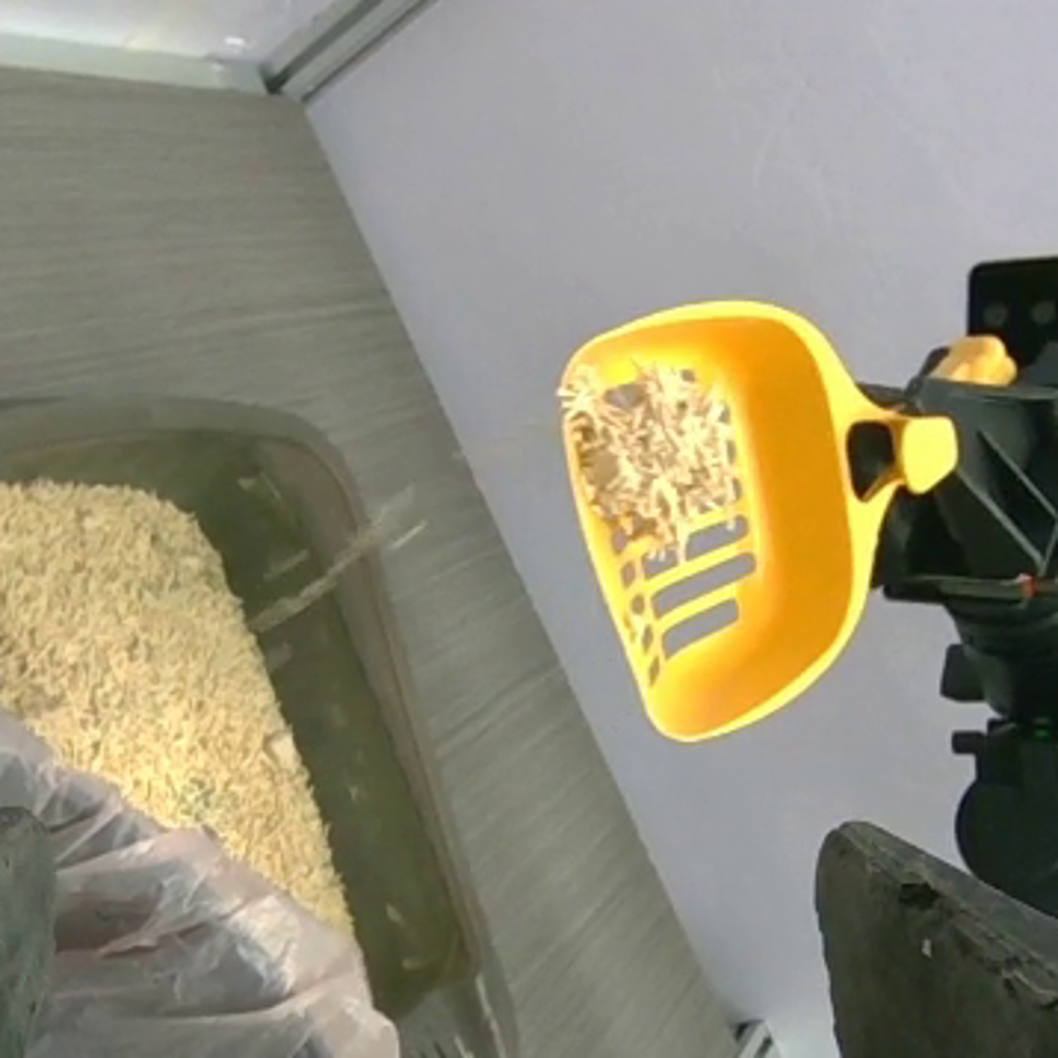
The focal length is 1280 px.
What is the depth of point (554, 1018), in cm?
72.9
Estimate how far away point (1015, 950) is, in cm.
9.9
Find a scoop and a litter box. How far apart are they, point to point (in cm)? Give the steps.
Scoop: pixel (734, 595), depth ~ 33.8 cm
Litter box: pixel (237, 462), depth ~ 57.4 cm
Difference in the image plane ~ 18.6 cm
Depth difference = 57.4 - 33.8 = 23.6 cm
Total distance = sqrt(difference in the image plane**2 + depth difference**2) = sqrt(18.6**2 + 23.6**2) = 30.0 cm
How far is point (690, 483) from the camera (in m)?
0.325
